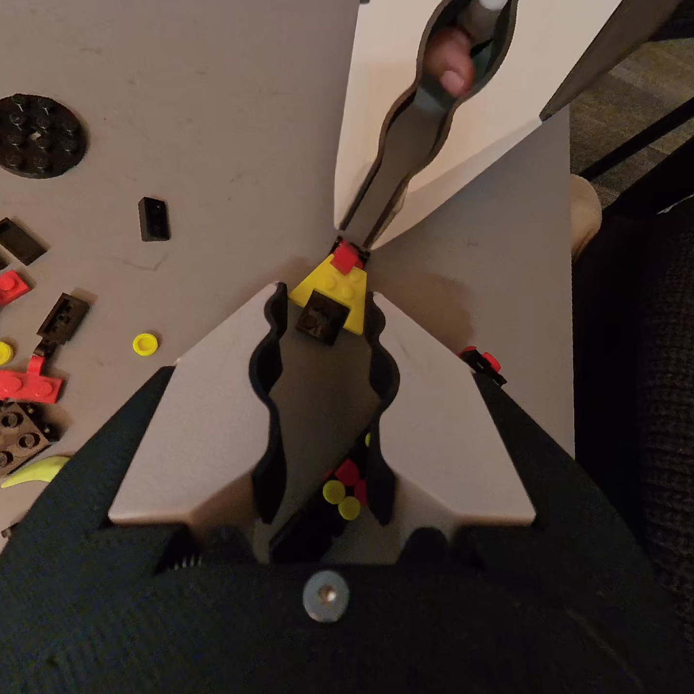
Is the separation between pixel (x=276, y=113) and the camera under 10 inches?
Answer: Yep
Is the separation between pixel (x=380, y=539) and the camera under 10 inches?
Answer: Yep
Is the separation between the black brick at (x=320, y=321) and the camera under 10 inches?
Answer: Yep
